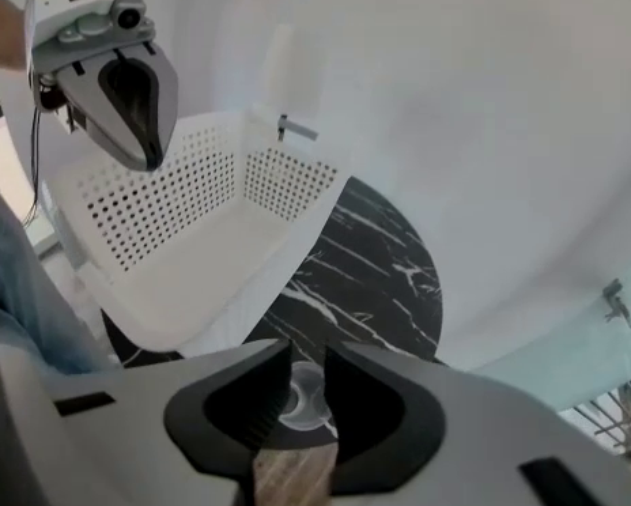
- Find the distance between the round black marble table at pixel 373,276 and the camera.
[A] 64 inches [B] 9 inches [C] 17 inches [D] 33 inches
- [C]
- Please report the distance between the lens and pixel 150,268.
[A] 12 inches [B] 8 inches
- [A]
- Which of pixel 291,178 and pixel 490,329 is the camera farther from?
[A] pixel 291,178 [B] pixel 490,329
- [B]
- In terms of distance from the camera, by what margin does pixel 275,195 exceed pixel 303,340?
[A] 8 inches [B] 4 inches
- [B]
- How far off is pixel 252,140 from whoever took this picture?
[A] 4 inches [B] 14 inches [C] 7 inches [D] 2 inches
- [B]
- How much distance lies between pixel 490,329 and the round black marble table at pixel 373,276, point to point?
[A] 30 inches [B] 60 inches
- [A]
- Give me the depth of pixel 415,67.
[A] 9 inches [B] 31 inches [C] 17 inches [D] 5 inches
- [C]
